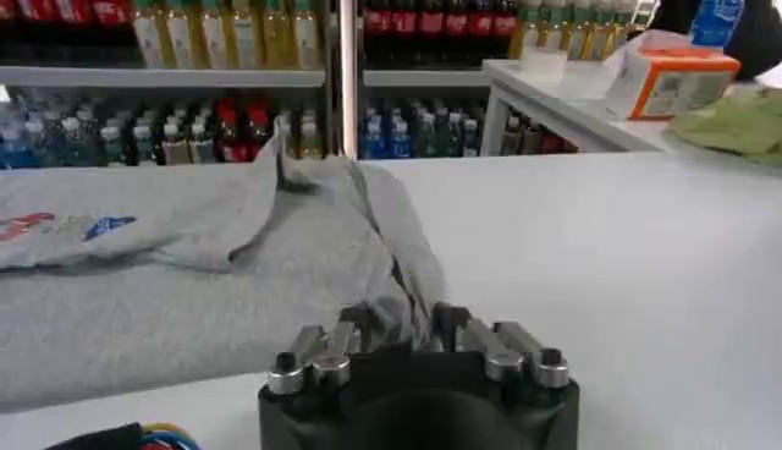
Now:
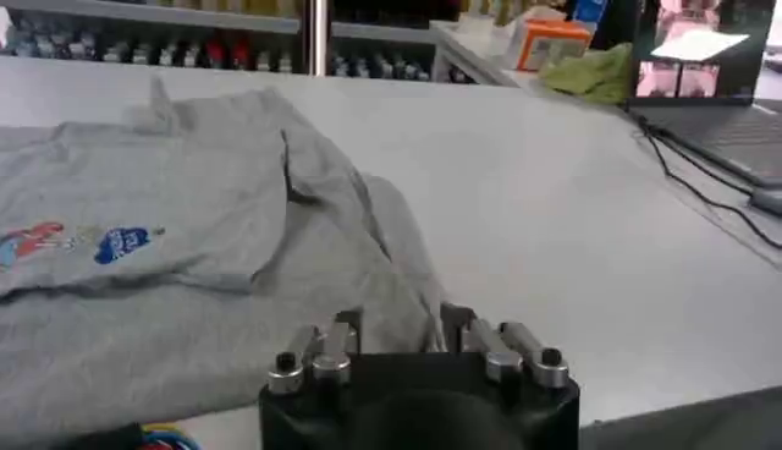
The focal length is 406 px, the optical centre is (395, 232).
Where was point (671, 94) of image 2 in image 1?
out of view
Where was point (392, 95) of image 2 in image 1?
[486, 191]
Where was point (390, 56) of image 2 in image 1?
[429, 102]
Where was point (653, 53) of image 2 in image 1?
out of view
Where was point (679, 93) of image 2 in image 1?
out of view
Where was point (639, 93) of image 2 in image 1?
out of view
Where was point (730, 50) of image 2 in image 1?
out of view
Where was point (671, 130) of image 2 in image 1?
out of view
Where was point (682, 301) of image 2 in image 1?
out of view
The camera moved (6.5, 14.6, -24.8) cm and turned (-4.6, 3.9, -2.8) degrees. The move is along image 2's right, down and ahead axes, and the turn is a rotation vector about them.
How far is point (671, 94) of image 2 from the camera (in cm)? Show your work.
Match in image 1: out of view, so can't triangulate
Depth by eye ≈ 73.4 cm
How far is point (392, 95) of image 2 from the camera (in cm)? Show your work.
Match in image 1: (486, 191)
Lens distortion: small
Without the rotation = (486, 191) rotated by (4.6, -3.9, 2.8) degrees = (461, 162)
Shift in x = 461 - 392 = 69 px
Pixels from centre = 461 - 395 = 66 px
Depth = (focal length × move right - pixels from centre × move ahead) / shift = (406 × 6.5 - 66 × (-24.8)) / 69 = (2639 - (-1636.8)) / 69 = 4275.8 / 69 = 62.0 cm
